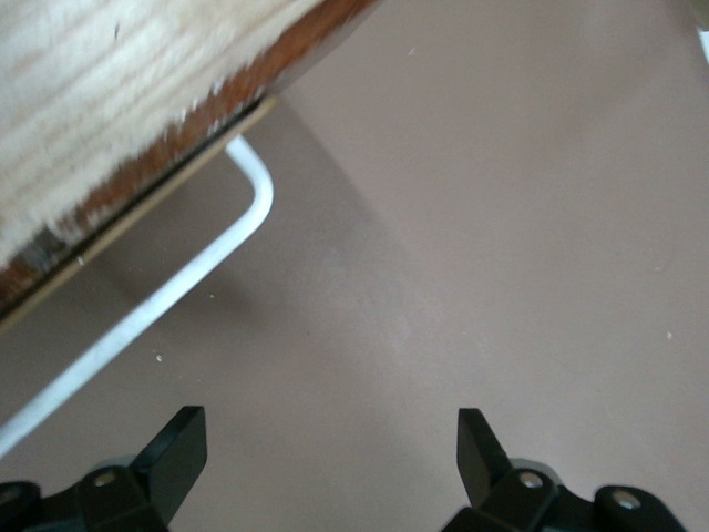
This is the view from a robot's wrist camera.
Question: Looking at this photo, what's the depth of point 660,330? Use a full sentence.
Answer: Seen from the camera, point 660,330 lies at a depth of 45.1cm.

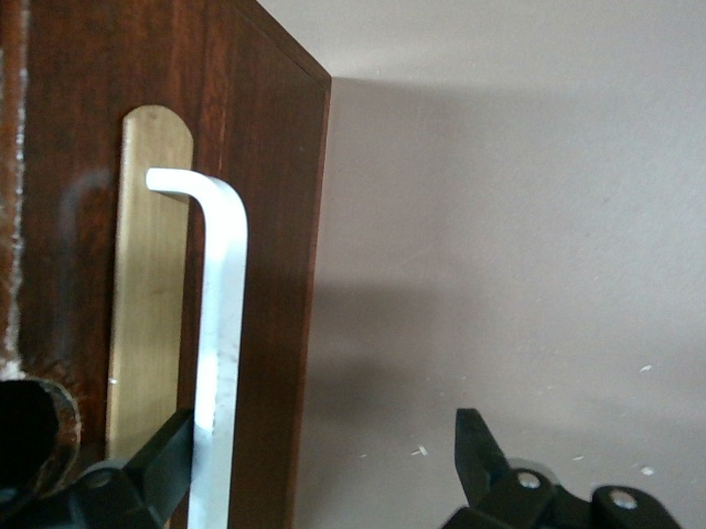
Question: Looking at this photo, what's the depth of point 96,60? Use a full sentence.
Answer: Seen from the camera, point 96,60 lies at a depth of 12.2cm.

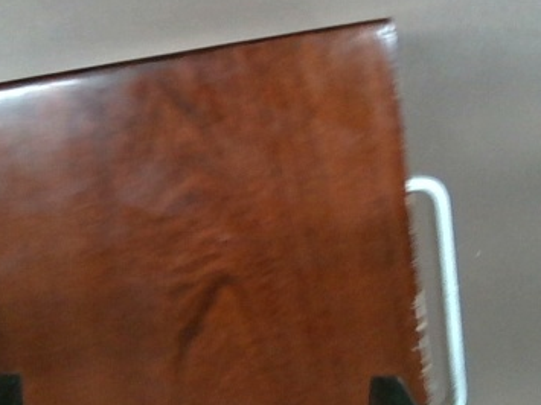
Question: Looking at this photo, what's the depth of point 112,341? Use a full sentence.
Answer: Seen from the camera, point 112,341 lies at a depth of 31.1cm.

